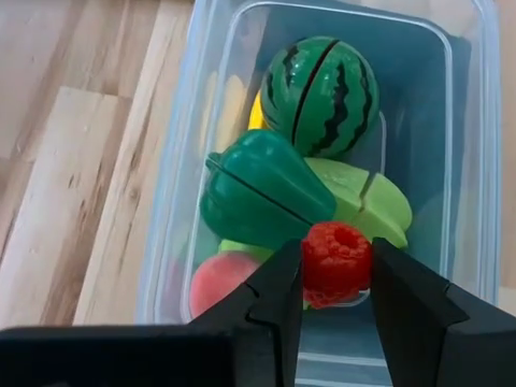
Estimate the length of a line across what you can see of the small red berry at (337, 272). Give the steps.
Physical size ≈ 2.5 cm
Opposite edges: (336, 221), (338, 305)
Apparent size = √((338 - 336)² + (305 - 221)²) = 84 px
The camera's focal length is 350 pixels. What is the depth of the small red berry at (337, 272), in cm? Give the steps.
Depth = focal length · physical size / apparent size = 350 · 2.5 / 84 = 10.4 cm
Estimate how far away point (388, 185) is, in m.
0.175
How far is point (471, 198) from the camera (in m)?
0.136
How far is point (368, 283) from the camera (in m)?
0.100
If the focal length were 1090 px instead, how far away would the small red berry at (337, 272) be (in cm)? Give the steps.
Depth = focal length · physical size / apparent size = 1090 · 2.5 / 84 = 32.4 cm
